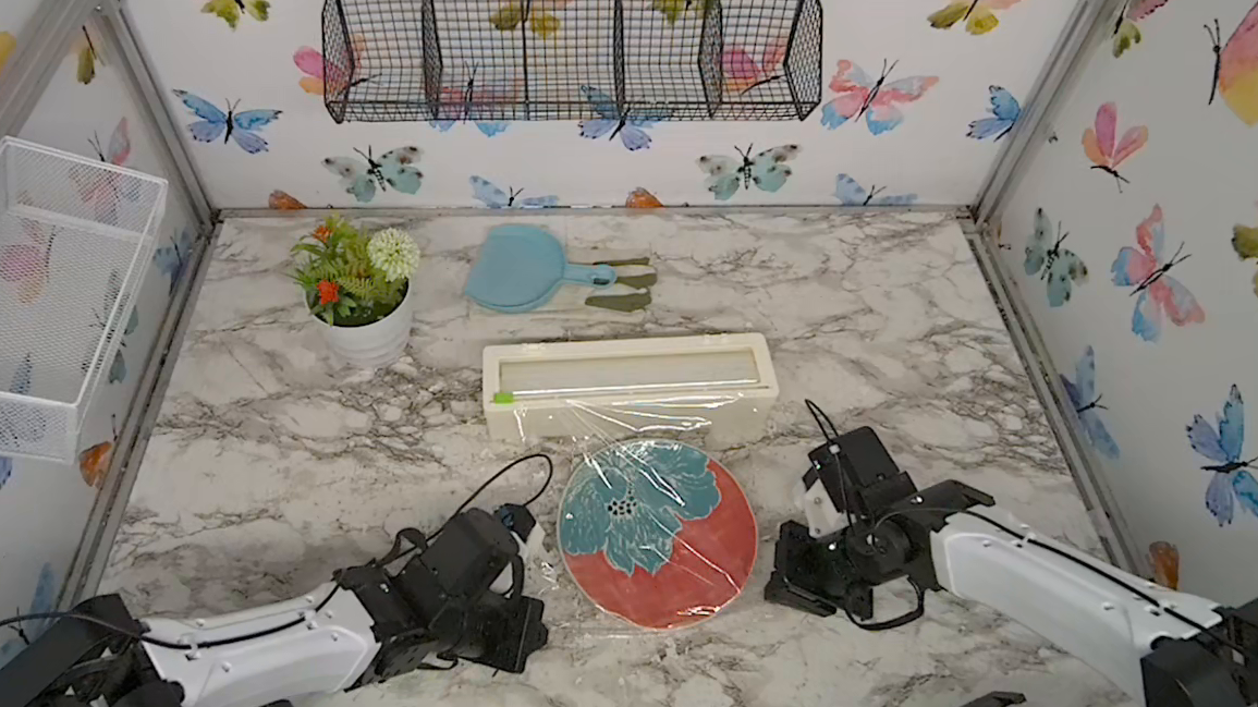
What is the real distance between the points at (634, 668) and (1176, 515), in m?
0.675
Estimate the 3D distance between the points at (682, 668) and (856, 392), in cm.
41.5
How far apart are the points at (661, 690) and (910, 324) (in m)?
0.589
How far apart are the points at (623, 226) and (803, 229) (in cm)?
26.5
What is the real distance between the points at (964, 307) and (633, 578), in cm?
61.1
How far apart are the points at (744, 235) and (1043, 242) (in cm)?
40.6
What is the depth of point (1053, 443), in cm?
99.3
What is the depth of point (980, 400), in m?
1.028
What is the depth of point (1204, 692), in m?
0.423
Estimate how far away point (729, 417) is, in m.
0.946
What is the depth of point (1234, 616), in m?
0.456
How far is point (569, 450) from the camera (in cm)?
98.5
